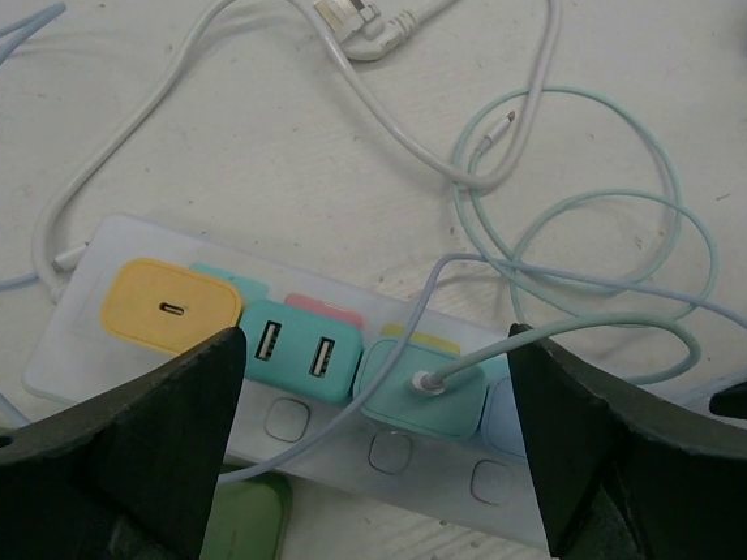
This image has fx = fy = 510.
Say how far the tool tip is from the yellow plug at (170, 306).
7.2 centimetres
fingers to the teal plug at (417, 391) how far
2.8 centimetres
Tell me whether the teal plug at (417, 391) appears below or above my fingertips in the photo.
Below
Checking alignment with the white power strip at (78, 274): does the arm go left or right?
Left
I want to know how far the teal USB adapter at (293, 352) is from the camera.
16.7 centimetres
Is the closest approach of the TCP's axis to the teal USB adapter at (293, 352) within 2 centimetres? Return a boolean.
False
